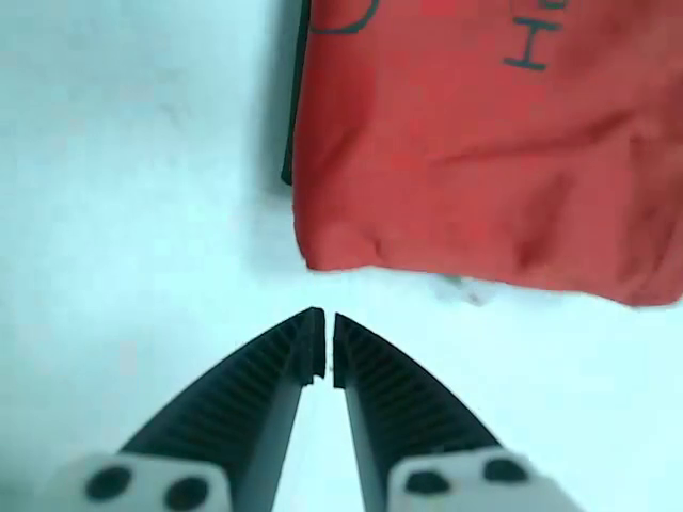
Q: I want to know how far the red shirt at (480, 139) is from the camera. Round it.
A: 7 inches.
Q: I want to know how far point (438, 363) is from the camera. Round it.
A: 9 inches.
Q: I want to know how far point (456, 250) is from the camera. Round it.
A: 7 inches.
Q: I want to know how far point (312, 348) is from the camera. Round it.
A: 5 inches.
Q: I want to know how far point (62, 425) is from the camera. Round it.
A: 9 inches.
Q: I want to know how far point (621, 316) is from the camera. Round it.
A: 9 inches.
